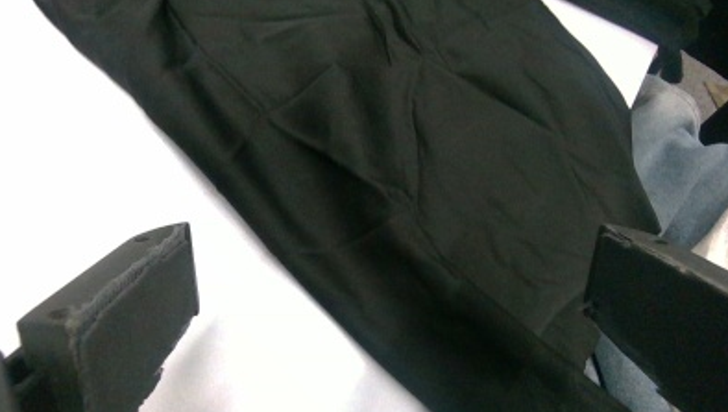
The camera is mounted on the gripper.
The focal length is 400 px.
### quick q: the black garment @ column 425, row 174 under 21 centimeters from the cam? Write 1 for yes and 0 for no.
1

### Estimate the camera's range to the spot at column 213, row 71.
13.7 centimeters.

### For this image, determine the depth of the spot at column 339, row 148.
13.4 centimeters.

